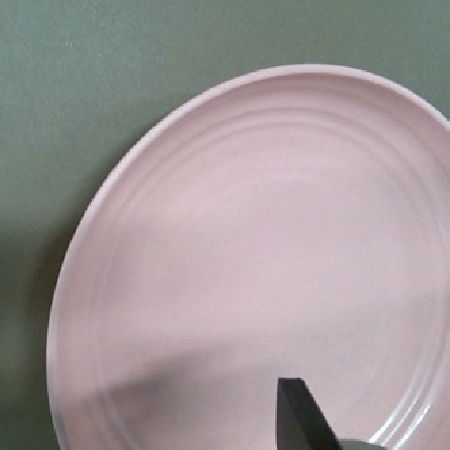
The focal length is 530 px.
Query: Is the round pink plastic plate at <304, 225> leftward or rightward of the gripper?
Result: Right
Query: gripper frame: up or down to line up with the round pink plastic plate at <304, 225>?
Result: Up
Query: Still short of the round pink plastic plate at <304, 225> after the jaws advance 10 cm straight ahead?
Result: No
